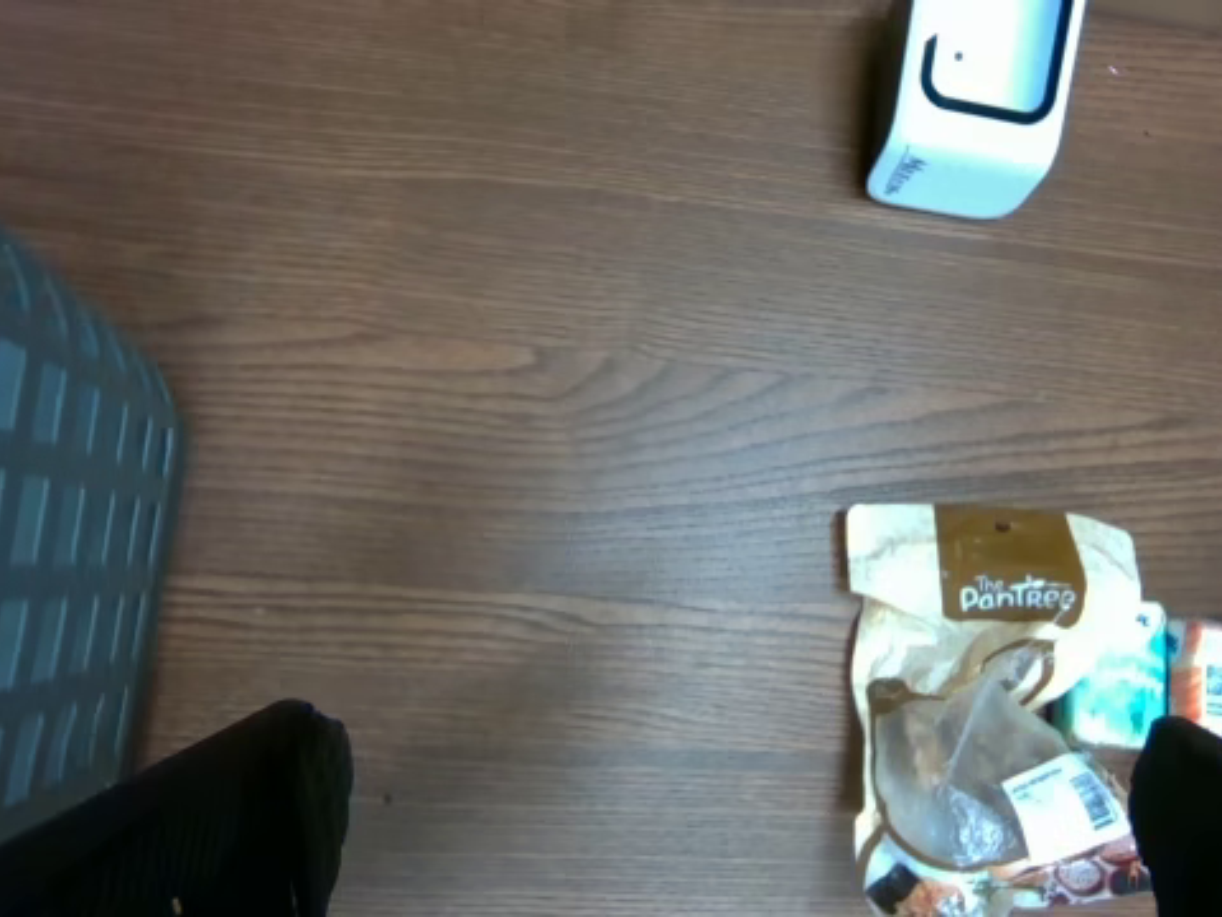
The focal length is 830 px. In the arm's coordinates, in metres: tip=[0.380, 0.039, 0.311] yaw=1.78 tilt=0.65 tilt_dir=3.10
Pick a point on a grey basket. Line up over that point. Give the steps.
Grey basket: pixel (47, 421)
Going straight down, the gripper lands at: (601, 639)
Error right in the image ≈ -0.177 m
Error up in the image ≈ 0.069 m
Image right, in the arm's axes = (cos(yaw), sin(yaw)) = (cos(1.78), sin(1.78)) = (-0.208, 0.978)
Image up, in the arm's axes = (-sin(yaw), cos(yaw)) = (-0.978, -0.208)
Move = error right * image right + error up * image up = -0.177 * (-0.208, 0.978) + 0.069 * (-0.978, -0.208) = (-0.031, -0.187) m
Target = tip + move = (0.380, 0.039) + (-0.031, -0.187) = (0.349, -0.148) m
Length of the move = sqrt((-0.031)^2 + (-0.187)^2) = 0.190 m
Lined up already (within 0.02 m)? 0.190 >= 0.02, so no
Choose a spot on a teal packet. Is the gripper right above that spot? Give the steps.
Teal packet: pixel (1111, 711)
Going straight down, the gripper lands at: (601, 639)
Error right in the image ≈ 0.255 m
Error up in the image ≈ -0.035 m
Image right, in the arm's axes = (cos(yaw), sin(yaw)) = (cos(1.78), sin(1.78)) = (-0.208, 0.978)
Image up, in the arm's axes = (-sin(yaw), cos(yaw)) = (-0.978, -0.208)
Move = error right * image right + error up * image up = 0.255 * (-0.208, 0.978) + (-0.035) * (-0.978, -0.208) = (-0.019, 0.257) m
Target = tip + move = (0.380, 0.039) + (-0.019, 0.257) = (0.361, 0.296) m
Length of the move = sqrt((-0.019)^2 + 0.257^2) = 0.258 m
Lined up (within 0.02 m)? 0.258 >= 0.02, so no
